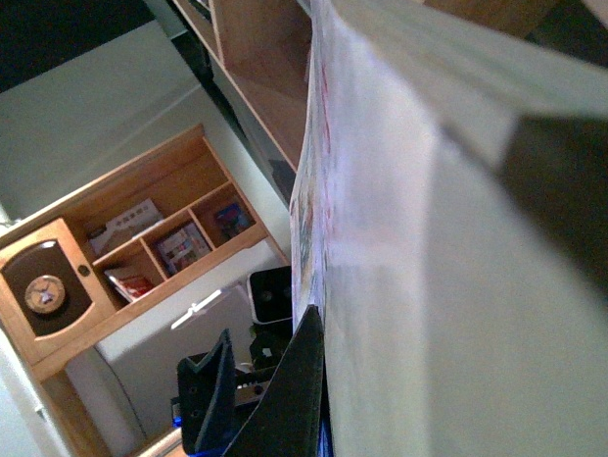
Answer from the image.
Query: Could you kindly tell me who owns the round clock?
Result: I'm sorry, but the photo can't tell me who owns it.
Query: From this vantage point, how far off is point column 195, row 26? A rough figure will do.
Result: Depth: 0.76 metres.
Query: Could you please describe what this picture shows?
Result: It is a tilted indoor view with a large, blurry white surface close to the camera, black equipment near the bottom, and wooden shelving with a round clock face at the left.
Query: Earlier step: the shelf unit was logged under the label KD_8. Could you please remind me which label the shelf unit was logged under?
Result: It was KD_8.
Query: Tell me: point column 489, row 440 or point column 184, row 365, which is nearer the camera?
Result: Point column 489, row 440.
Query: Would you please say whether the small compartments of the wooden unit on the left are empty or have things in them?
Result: They have things in them.
